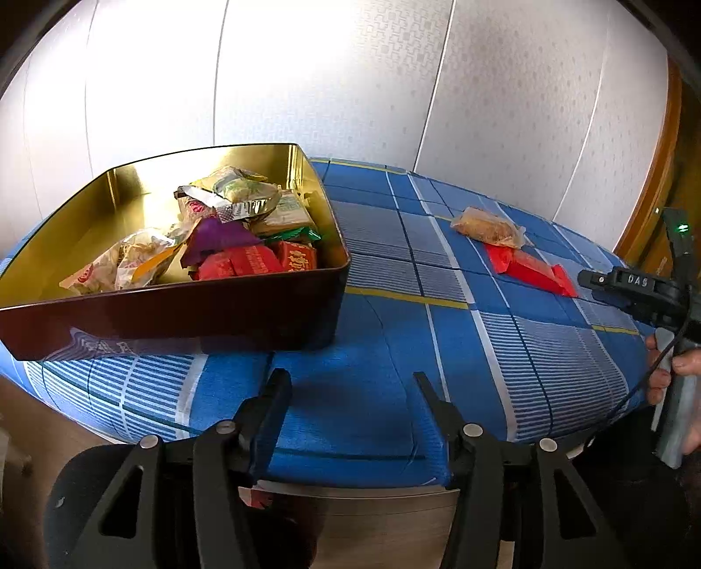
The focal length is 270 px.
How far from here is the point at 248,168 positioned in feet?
0.969

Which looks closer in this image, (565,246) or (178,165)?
(178,165)

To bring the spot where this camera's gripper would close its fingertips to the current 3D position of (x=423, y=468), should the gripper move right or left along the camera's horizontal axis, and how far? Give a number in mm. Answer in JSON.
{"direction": "right", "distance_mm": 37}

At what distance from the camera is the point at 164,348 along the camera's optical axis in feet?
0.361

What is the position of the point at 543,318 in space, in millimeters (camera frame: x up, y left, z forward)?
(-12, -177, 197)

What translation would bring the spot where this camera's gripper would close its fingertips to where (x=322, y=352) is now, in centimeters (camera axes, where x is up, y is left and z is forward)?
(0.9, 1.3, 1.1)

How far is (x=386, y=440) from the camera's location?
4.39 inches

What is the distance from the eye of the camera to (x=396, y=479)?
4.24 inches

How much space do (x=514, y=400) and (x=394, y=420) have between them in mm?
79

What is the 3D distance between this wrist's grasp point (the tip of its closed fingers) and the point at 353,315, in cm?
4.5

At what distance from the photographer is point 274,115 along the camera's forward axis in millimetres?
378

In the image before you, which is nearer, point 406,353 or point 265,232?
point 406,353

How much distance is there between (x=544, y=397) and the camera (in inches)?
5.35

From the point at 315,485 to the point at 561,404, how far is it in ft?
0.539

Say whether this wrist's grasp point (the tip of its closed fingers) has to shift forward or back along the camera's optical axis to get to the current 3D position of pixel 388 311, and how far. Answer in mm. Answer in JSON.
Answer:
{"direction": "forward", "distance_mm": 42}

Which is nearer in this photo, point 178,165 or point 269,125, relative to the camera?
point 178,165

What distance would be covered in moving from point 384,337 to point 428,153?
0.432 metres

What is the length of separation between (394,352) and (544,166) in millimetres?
590

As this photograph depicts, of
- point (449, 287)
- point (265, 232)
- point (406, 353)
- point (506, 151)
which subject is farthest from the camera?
point (506, 151)

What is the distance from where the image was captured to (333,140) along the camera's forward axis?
0.419 metres

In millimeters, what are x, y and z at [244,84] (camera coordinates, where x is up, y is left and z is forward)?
(390, 182, 328)

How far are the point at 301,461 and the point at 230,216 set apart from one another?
0.135 m

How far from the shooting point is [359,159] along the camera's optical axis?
1.462ft

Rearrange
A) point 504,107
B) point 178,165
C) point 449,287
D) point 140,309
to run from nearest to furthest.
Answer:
point 140,309 < point 449,287 < point 178,165 < point 504,107

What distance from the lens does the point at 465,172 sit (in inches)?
17.87

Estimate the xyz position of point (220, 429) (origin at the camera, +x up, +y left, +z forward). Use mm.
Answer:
(-39, 40, 71)

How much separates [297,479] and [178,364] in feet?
0.271
